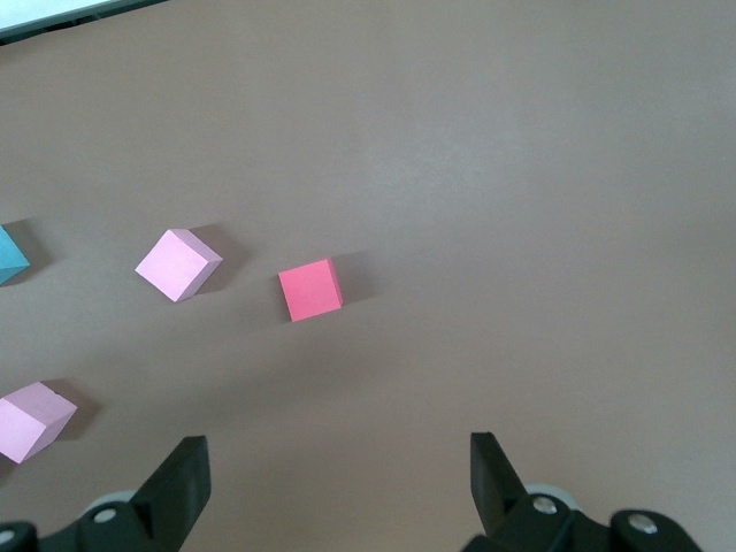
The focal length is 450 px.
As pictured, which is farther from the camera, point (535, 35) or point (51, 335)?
point (51, 335)

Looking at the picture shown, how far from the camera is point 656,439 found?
60.0 centimetres

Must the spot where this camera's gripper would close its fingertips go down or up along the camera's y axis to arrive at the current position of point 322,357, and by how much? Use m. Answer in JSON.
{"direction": "down", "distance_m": 0.044}

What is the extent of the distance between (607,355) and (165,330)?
0.58 metres

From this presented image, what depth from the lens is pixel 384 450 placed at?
0.60 metres

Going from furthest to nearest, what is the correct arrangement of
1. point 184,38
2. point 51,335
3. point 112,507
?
point 51,335 → point 184,38 → point 112,507

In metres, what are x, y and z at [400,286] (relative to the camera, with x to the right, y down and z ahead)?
(0.038, 0.012, 0.576)

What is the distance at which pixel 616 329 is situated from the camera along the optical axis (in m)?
0.58

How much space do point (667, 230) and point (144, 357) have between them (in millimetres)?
702

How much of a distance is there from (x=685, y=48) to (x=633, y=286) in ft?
0.98

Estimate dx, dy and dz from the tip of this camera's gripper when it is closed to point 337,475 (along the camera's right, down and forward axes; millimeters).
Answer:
(-35, 209, 439)

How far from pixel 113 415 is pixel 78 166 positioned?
12.96 inches

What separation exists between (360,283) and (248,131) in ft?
0.77

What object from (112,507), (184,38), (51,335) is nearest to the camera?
(112,507)

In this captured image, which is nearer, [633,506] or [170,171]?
[170,171]

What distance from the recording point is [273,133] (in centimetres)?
55.3

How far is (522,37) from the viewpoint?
543 millimetres

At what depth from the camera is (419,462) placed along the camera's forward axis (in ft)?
1.98

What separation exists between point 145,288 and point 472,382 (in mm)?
445

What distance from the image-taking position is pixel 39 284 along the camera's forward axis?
57.2 centimetres

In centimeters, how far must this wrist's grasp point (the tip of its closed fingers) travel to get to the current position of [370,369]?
42.9

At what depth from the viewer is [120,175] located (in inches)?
21.96

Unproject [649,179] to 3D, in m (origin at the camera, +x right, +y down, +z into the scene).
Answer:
(0.354, -0.125, 0.561)

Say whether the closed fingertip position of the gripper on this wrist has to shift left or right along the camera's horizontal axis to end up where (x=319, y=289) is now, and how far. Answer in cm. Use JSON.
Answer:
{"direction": "left", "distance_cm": 4.9}

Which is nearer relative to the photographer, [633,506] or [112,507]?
[112,507]

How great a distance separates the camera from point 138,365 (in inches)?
23.03

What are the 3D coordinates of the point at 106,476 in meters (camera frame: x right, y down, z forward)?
(-0.361, 0.272, 0.601)
